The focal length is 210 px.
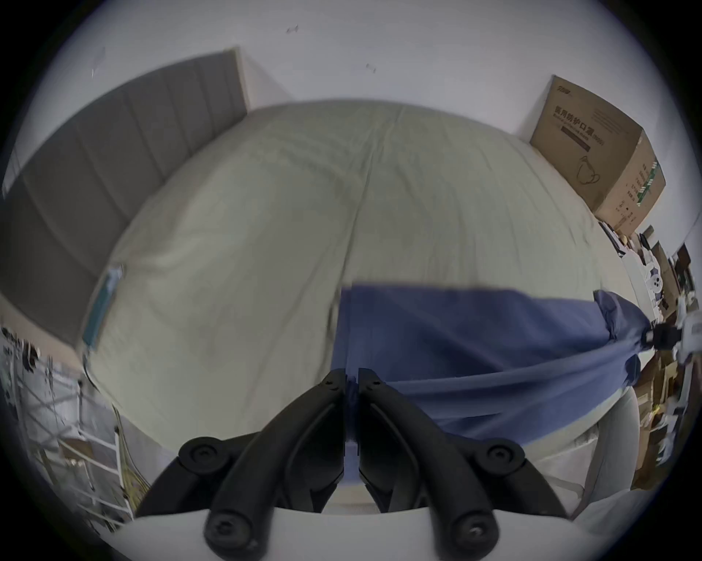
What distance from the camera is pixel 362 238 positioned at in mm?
251

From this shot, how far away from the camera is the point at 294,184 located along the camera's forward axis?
31.2 cm

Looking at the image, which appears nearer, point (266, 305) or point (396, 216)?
point (266, 305)

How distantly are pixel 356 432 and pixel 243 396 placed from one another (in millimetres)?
128

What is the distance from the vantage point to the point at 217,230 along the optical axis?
26.0 centimetres

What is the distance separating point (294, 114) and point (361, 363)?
0.797m

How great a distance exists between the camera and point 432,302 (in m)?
0.206

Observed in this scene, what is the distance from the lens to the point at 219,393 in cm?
15.1

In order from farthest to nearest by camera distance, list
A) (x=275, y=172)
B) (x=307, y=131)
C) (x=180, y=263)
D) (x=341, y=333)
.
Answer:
1. (x=307, y=131)
2. (x=275, y=172)
3. (x=180, y=263)
4. (x=341, y=333)

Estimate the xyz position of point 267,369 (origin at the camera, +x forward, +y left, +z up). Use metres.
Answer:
(0.167, 0.076, -0.079)

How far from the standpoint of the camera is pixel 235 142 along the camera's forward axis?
0.453 m

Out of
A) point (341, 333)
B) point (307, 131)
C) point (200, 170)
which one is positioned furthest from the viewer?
point (307, 131)

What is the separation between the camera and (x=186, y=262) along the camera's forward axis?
9.09 inches

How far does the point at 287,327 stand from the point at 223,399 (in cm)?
9.6

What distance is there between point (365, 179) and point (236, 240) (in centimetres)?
22.5

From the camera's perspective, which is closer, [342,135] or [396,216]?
[396,216]

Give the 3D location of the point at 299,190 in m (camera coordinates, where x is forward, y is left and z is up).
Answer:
(0.303, 0.082, 0.145)

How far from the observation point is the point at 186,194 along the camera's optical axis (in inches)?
12.68

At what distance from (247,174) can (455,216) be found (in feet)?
1.250

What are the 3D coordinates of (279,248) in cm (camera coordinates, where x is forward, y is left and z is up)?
(24.1, 8.8, 4.1)

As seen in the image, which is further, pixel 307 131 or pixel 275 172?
pixel 307 131

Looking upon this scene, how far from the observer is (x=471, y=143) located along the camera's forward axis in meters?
0.467

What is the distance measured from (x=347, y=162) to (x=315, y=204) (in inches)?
5.45
